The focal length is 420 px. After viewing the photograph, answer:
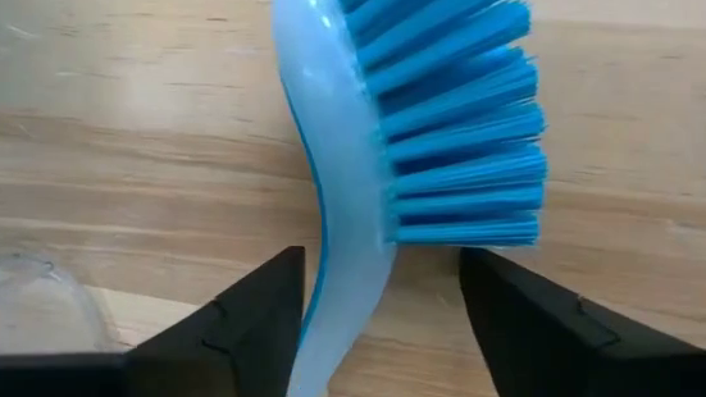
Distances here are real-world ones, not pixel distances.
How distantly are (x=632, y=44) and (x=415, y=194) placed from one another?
5.5cm

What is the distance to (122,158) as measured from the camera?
0.373ft

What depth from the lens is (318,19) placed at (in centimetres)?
8.2

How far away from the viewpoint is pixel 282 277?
84mm

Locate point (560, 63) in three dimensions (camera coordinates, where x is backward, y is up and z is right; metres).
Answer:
(-0.089, 0.029, 0.045)

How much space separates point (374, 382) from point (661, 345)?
0.264ft

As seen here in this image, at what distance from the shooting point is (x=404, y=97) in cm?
8.5

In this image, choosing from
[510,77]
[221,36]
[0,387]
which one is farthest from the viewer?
[221,36]

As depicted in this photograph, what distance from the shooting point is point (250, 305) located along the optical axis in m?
0.07

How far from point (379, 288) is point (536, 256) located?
0.04m

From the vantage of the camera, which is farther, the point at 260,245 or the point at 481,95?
the point at 260,245

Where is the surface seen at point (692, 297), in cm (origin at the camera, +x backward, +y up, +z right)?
(-9.9, -2.4, 8.1)

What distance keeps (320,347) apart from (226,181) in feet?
0.17

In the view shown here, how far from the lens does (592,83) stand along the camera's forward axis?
0.293 feet

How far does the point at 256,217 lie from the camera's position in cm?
11.2

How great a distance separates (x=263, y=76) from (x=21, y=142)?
0.08 meters

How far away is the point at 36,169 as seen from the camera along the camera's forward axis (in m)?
0.12

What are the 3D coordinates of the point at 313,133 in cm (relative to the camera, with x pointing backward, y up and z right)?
(-8.7, 1.4, -0.8)

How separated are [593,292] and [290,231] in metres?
0.08

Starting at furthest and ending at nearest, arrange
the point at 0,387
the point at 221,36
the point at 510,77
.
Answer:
the point at 221,36 > the point at 510,77 > the point at 0,387

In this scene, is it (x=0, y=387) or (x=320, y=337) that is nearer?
(x=0, y=387)

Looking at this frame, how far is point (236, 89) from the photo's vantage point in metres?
0.10
